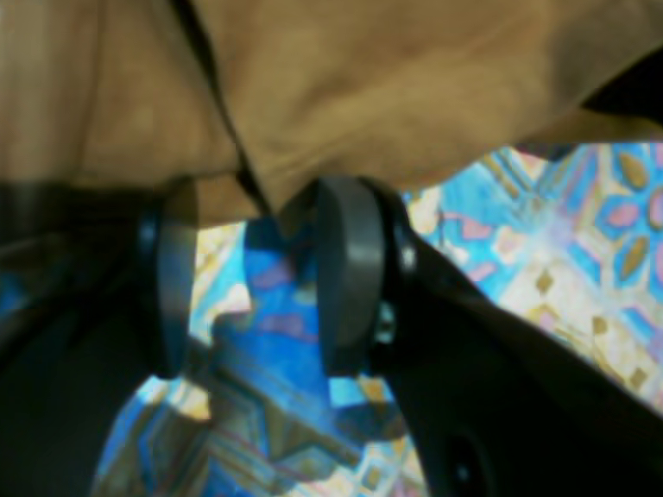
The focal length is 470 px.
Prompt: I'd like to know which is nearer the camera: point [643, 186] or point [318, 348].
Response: point [318, 348]

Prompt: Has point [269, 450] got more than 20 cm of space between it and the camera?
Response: no

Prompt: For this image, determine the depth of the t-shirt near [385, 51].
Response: approximately 12.8 cm

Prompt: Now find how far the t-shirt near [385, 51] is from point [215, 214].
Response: approximately 6.3 cm

